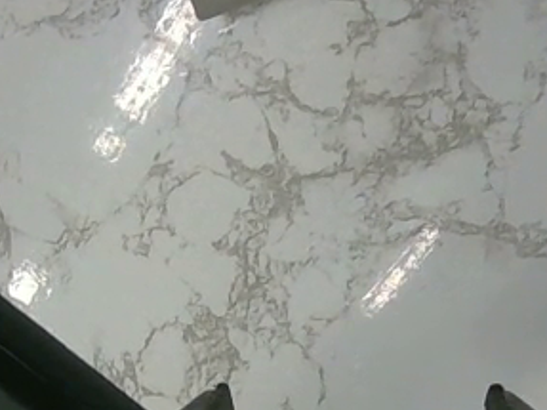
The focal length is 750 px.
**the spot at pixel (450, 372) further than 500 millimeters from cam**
no

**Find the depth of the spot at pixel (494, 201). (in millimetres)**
250 millimeters

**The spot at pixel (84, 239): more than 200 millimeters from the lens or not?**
yes

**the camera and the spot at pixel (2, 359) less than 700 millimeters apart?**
yes

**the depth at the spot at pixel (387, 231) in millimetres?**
264 millimeters

